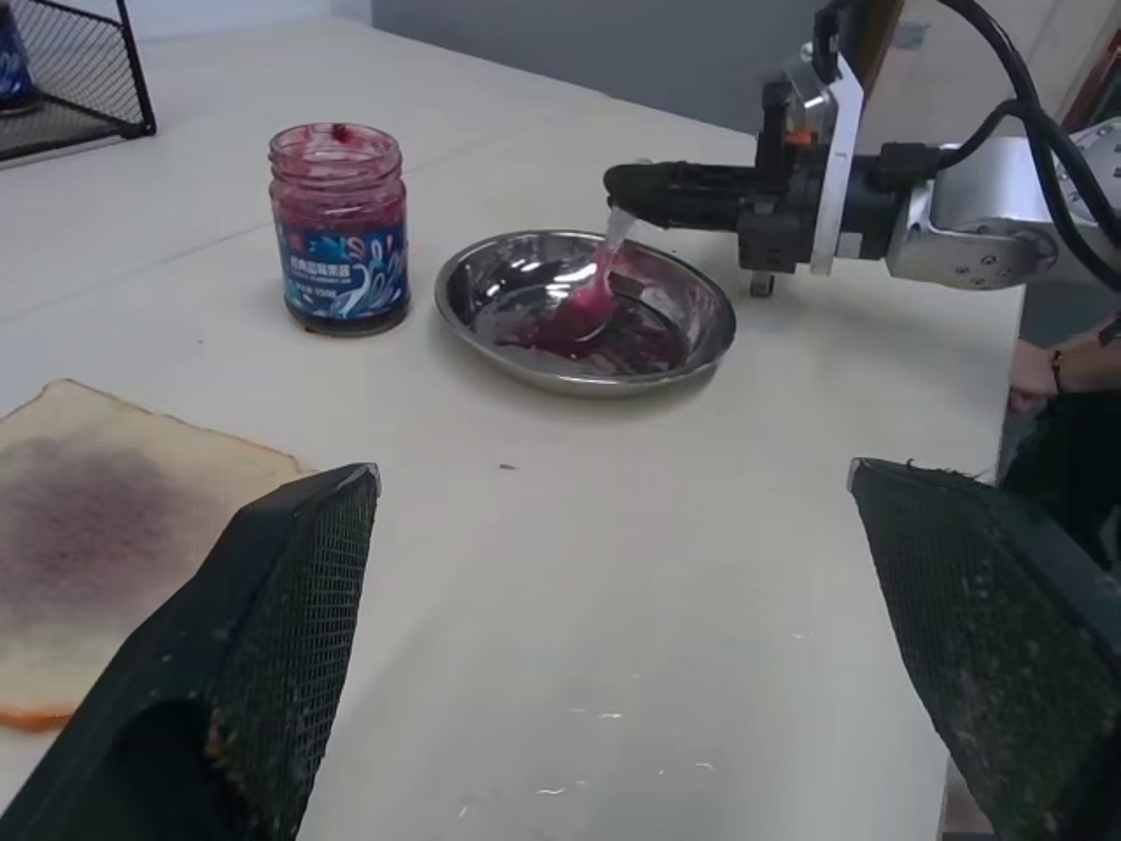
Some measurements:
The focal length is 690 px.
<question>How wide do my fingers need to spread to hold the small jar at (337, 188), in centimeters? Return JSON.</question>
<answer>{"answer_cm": 5.4}</answer>
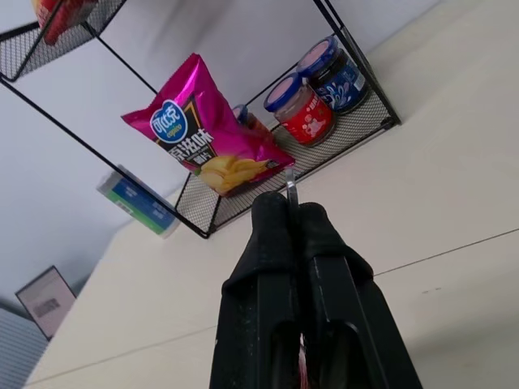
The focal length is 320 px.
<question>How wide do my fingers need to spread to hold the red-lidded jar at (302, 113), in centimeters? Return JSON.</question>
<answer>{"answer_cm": 5.4}</answer>
